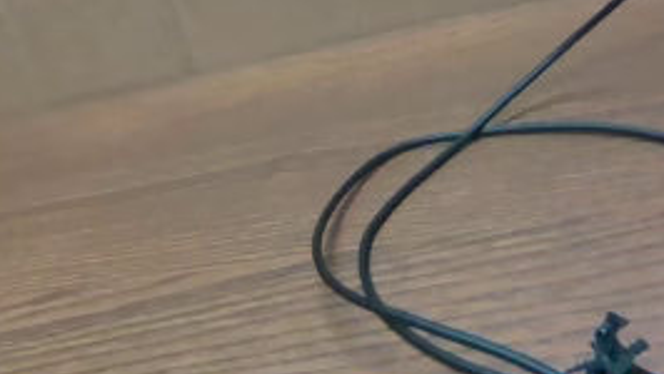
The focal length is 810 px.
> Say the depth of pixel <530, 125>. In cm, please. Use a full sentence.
From the viewpoint of this photo, pixel <530, 125> is 47.4 centimeters away.
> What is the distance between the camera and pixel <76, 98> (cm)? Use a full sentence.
Along the camera's viewing axis, pixel <76, 98> is 66.2 centimeters out.
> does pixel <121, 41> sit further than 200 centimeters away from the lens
No
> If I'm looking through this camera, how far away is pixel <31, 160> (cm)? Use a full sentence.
From the viewpoint of this photo, pixel <31, 160> is 58.6 centimeters away.
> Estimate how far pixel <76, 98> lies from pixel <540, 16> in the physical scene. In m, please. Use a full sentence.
A straight line from pixel <540, 16> to pixel <76, 98> would be 0.370 meters long.
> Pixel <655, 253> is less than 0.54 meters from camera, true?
Yes
